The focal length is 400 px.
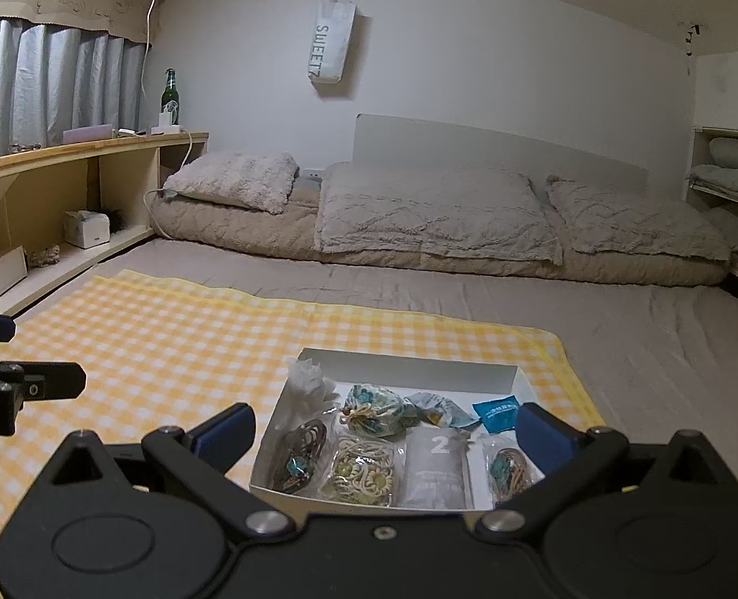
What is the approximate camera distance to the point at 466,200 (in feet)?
3.840

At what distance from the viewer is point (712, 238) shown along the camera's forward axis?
102.7 cm

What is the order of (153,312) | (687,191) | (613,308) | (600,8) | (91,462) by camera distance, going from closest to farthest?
(91,462) < (153,312) < (613,308) < (600,8) < (687,191)

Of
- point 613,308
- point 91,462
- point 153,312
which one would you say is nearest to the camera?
point 91,462

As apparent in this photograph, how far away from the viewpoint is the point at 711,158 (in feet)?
3.860

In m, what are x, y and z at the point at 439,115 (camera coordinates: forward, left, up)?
(1.317, -0.245, 0.659)

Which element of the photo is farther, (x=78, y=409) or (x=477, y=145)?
(x=477, y=145)

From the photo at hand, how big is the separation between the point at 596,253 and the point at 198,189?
3.973 feet

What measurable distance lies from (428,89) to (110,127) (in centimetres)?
104.0

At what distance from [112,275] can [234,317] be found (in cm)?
38.1

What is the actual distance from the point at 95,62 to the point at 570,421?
1648 mm

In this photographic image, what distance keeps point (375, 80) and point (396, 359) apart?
1118 mm

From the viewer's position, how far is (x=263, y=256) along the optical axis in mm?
1102

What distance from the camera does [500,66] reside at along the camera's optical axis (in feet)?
4.017

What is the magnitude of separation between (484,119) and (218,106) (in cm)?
99.4

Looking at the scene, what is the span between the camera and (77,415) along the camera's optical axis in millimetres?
413

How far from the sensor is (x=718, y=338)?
0.740 metres

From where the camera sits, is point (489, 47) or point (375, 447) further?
point (489, 47)

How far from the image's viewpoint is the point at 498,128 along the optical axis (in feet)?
4.321

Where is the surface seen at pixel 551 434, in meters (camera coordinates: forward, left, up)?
(0.101, -0.051, -0.038)

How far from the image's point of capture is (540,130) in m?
1.303

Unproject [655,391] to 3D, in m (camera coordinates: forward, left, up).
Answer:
(0.573, -0.508, -0.164)

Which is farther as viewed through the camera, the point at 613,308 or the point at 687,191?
the point at 687,191
